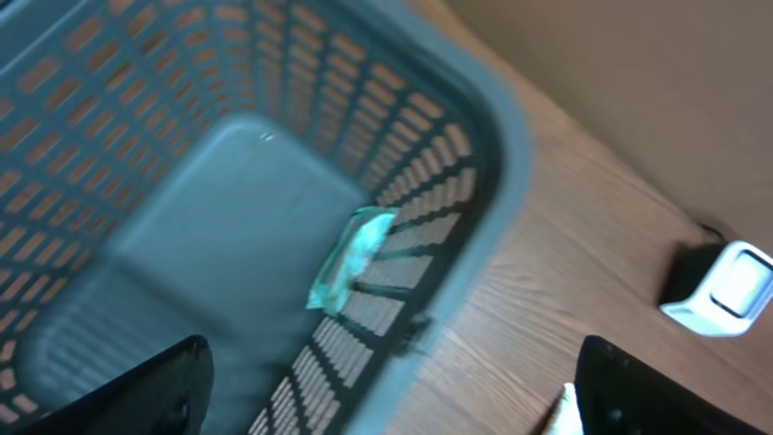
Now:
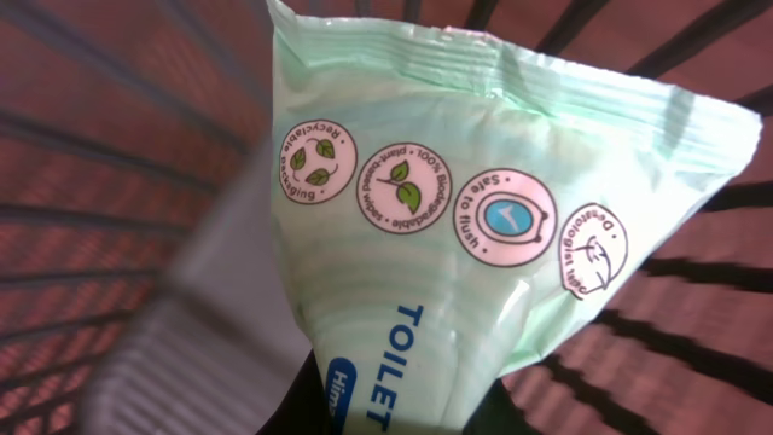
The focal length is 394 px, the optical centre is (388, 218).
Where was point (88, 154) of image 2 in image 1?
[89, 148]
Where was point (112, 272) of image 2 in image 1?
[73, 237]
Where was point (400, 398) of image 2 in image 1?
moved
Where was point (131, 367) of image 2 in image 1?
[68, 319]
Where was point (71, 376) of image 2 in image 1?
[19, 321]
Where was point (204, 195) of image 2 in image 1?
[145, 190]
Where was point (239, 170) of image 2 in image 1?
[173, 176]
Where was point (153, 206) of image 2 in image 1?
[112, 191]
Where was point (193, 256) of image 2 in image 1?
[130, 236]
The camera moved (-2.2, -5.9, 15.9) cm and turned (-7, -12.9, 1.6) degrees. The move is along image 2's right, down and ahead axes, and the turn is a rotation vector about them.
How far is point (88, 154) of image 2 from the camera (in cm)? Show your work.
In image 1: (89, 148)
Lens distortion: small
Without the rotation = (89, 148) rotated by (7, 12.9, -1.6) degrees = (202, 116)
Shift in x = 202 - 88 = 114 px
Pixels from centre = 202 - 388 = -186 px
Depth = (focal length · move right - pixels from centre · move ahead) / shift = (394 · (-2.2) - (-186) · 15.9) / 114 = (-866.8 - (-2957.4)) / 114 = 2090.6 / 114 = 18.3 cm
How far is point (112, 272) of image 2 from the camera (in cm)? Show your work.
In image 1: (73, 237)
Lens distortion: small
Without the rotation = (73, 237) rotated by (7, 12.9, -1.6) degrees = (198, 196)
Shift in x = 198 - 112 = 86 px
Pixels from centre = 198 - 388 = -190 px
Depth = (focal length · move right - pixels from centre · move ahead) / shift = (394 · (-2.2) - (-190) · 15.9) / 86 = (-866.8 - (-3021)) / 86 = 2154.2 / 86 = 25.0 cm
